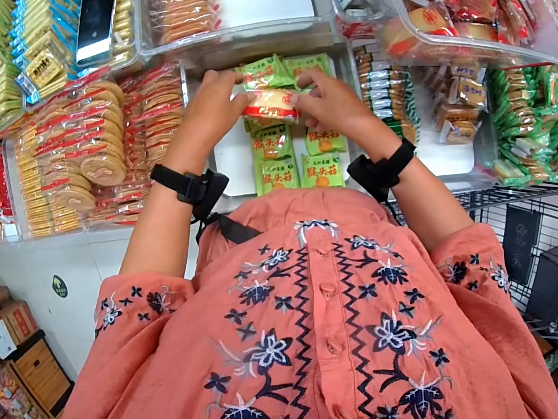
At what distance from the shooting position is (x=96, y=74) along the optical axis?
1.100 feet

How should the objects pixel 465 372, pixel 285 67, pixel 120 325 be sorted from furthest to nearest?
pixel 285 67
pixel 120 325
pixel 465 372

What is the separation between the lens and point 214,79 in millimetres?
372

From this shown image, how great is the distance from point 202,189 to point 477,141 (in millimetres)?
619

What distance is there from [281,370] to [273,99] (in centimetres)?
38.0

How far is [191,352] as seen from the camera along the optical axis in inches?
6.26

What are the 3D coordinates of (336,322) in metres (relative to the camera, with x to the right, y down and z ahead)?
(0.038, 0.072, 0.167)

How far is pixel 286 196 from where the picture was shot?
0.36 m

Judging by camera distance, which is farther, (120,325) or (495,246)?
(495,246)

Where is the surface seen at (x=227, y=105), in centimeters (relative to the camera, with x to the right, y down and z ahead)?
(-6.7, -13.9, 35.2)

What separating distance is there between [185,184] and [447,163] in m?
0.52

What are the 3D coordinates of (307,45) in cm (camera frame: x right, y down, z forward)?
(6.2, -31.6, 47.6)

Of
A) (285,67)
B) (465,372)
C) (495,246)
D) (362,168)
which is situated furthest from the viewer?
(285,67)

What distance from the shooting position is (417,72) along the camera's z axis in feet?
1.60

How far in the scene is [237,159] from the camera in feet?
1.77

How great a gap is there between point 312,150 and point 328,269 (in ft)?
1.09

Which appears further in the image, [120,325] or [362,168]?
[362,168]

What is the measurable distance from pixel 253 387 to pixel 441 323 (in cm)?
13.0

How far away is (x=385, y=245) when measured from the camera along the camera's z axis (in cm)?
26.1

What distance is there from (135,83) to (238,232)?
35.4cm

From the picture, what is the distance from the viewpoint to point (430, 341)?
0.15 meters

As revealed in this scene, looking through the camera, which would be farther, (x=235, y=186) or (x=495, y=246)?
(x=235, y=186)

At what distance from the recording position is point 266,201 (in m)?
0.36
